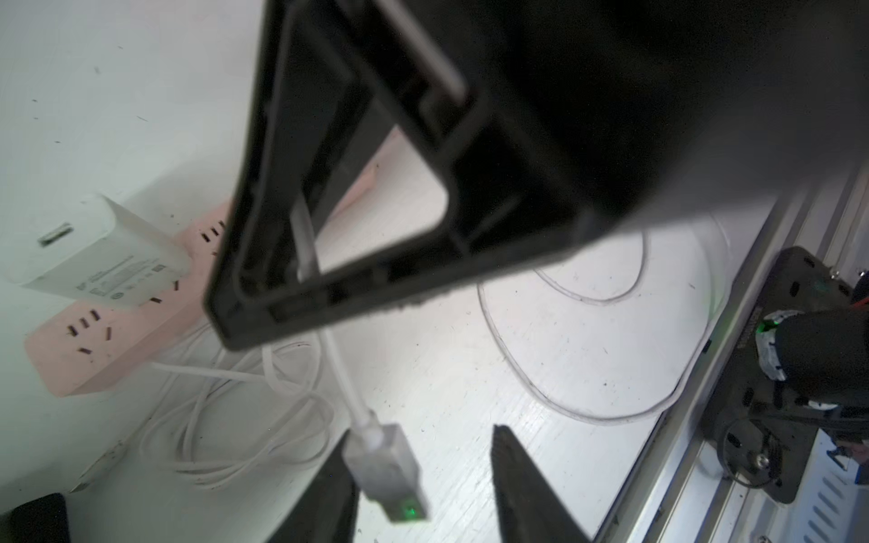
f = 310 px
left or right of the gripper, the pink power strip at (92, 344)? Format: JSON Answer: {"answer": "left"}
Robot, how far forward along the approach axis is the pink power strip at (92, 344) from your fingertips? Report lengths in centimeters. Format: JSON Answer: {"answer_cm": 7.9}
